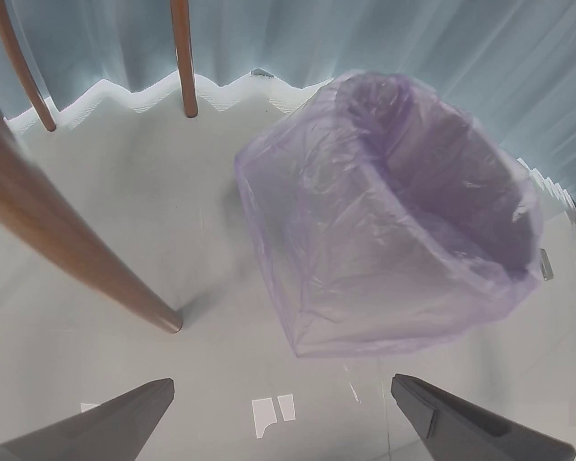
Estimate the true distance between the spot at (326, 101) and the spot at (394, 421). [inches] roughly 16.4 in
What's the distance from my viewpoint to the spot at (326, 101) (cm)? roughly 17.0 cm
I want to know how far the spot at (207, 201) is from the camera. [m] roughly 0.378 m
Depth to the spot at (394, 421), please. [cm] roughly 26.4 cm
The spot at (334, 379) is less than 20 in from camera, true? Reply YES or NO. YES
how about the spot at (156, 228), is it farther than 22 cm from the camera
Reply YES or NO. YES
